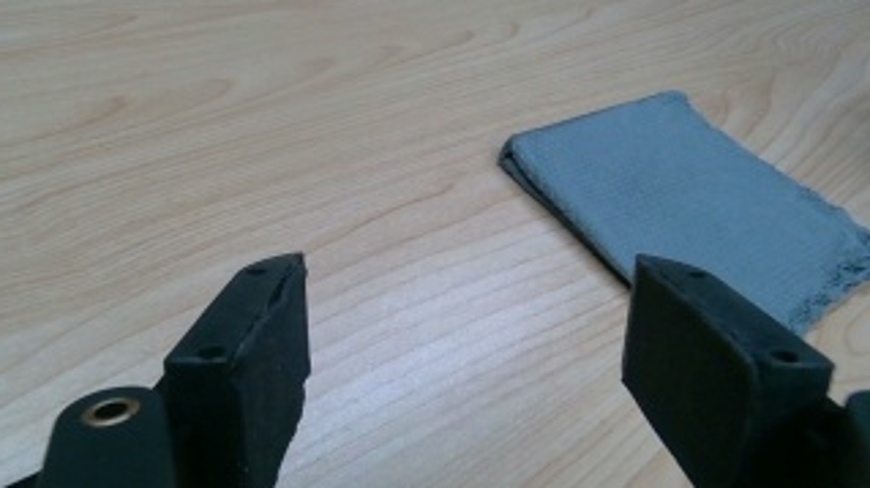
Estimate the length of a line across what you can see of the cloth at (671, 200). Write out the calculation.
Real size ≈ 12.4 cm
Opposite edges: (560, 122), (825, 310)
Size in pixels = √((825 − 560)² + (310 − 122)²) = 325 px
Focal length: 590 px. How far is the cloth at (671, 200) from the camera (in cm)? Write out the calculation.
Distance = focal length × real size / size in pixels = 590 × 12.4 / 325 = 22.5 cm
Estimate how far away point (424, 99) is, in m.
0.26
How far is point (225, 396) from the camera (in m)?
0.07
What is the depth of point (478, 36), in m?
0.31
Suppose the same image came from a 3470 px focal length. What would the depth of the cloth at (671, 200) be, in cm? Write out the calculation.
Distance = focal length × real size / size in pixels = 3470 × 12.4 / 325 = 132.4 cm
